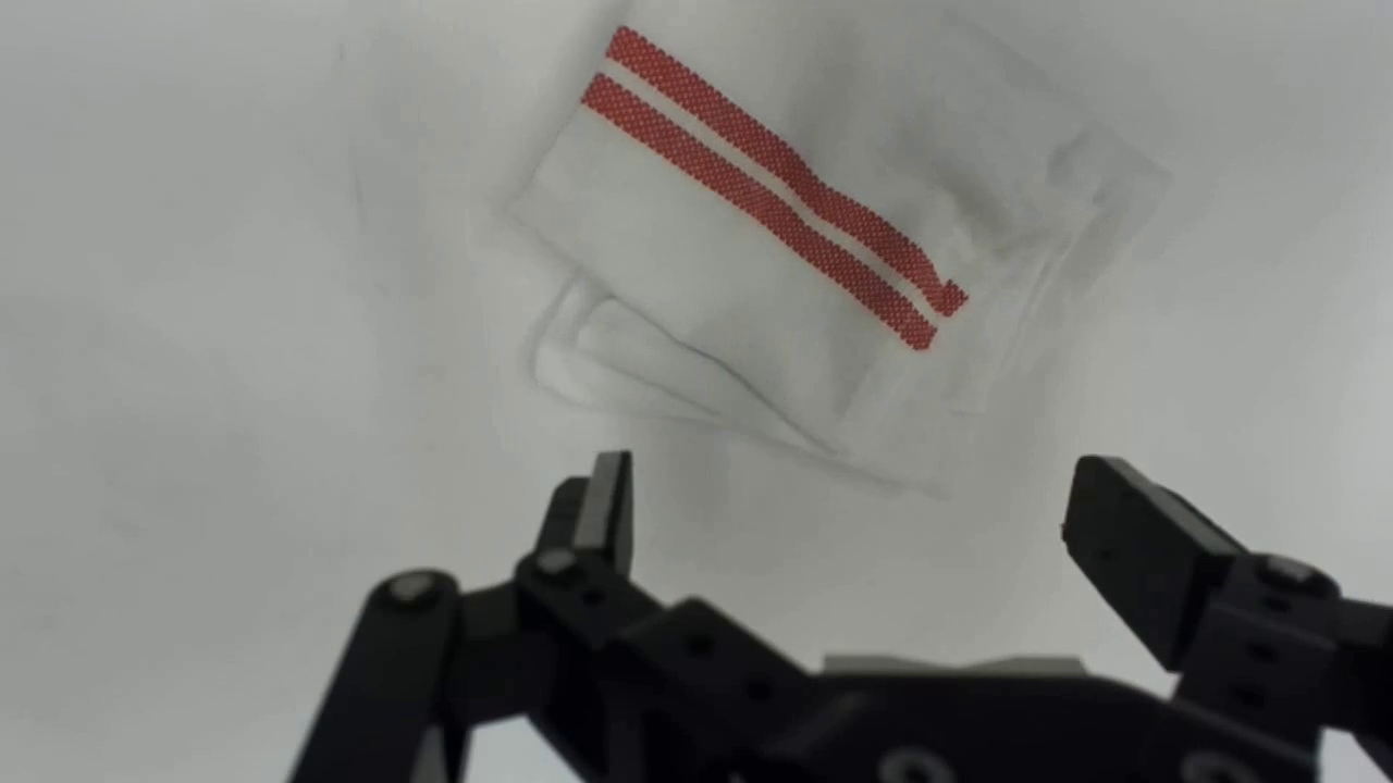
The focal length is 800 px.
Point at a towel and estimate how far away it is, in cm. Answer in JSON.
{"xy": [829, 197], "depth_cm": 25.1}
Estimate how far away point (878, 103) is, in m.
0.238
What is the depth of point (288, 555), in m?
0.342
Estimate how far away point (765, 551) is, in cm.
32.1
